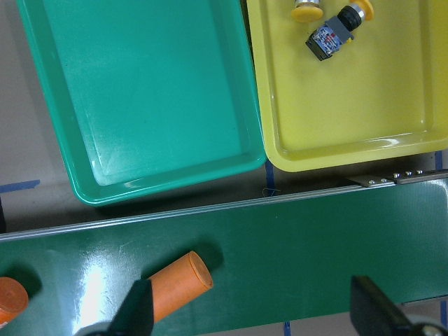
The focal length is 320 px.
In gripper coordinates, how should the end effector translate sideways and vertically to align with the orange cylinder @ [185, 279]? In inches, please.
2.2 in left, 3.1 in down

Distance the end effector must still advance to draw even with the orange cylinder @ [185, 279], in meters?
0.185 m

